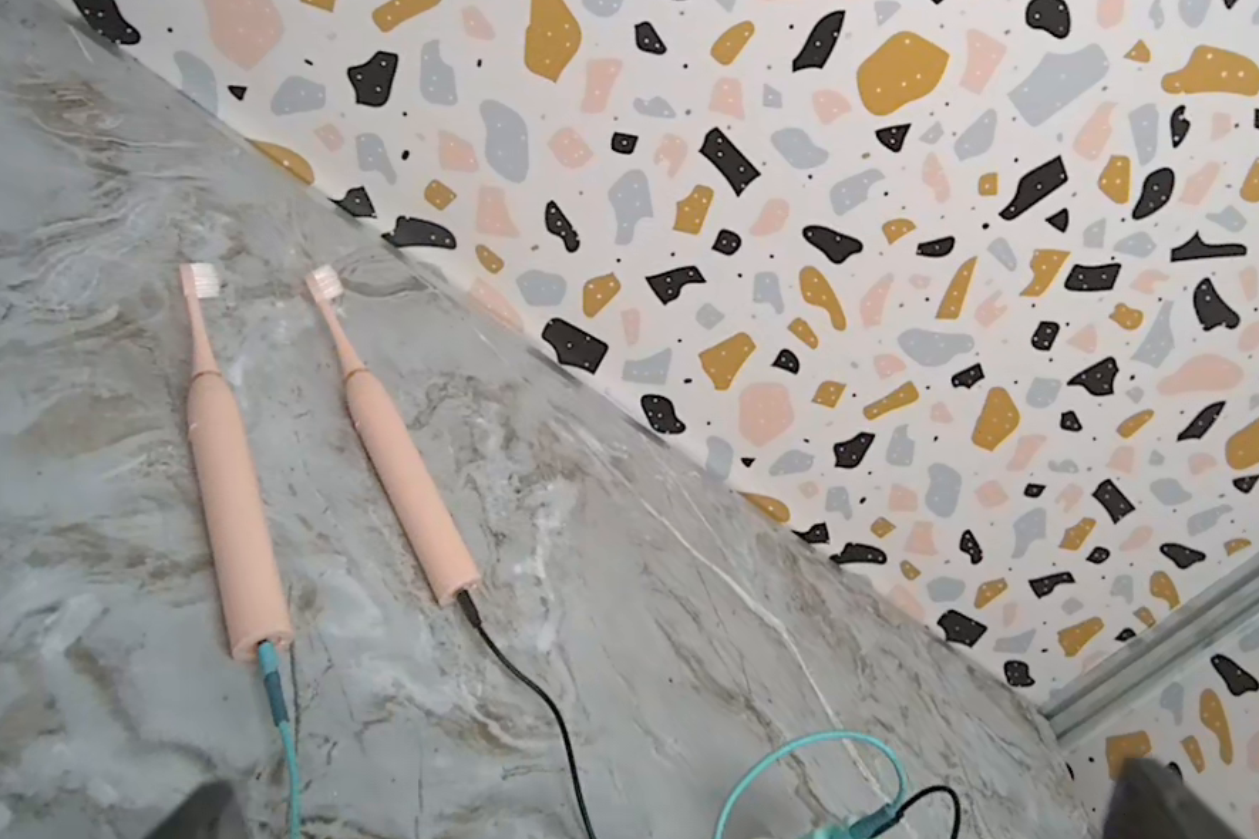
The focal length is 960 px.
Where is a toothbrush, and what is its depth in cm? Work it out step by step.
Location: (372, 408)
Opposite edges: (310, 275), (461, 594)
Apparent span = √((461 − 310)² + (594 − 275)²) = 353 px
Actual span ≈ 20.5 cm
Depth = focal length × actual span / apparent span = 960 × 20.5 / 353 = 55.8 cm
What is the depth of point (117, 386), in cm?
45.0
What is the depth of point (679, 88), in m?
0.69
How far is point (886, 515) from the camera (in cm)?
89.7
